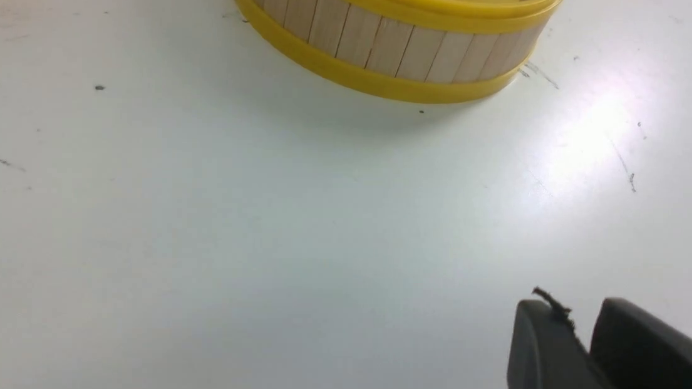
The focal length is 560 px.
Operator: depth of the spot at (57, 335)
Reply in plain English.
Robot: Depth: 0.208 m.
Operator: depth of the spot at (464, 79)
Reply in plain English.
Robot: Depth: 0.347 m.
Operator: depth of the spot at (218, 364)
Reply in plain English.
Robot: Depth: 0.215 m.
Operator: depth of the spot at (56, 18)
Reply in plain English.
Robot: Depth: 0.314 m.
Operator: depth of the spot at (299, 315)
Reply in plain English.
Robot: Depth: 0.236 m.
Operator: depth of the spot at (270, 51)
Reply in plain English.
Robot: Depth: 0.344 m.
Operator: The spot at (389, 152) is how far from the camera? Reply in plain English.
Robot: Maybe 0.315 m.
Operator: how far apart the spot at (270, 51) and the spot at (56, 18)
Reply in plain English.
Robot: Around 0.116 m.
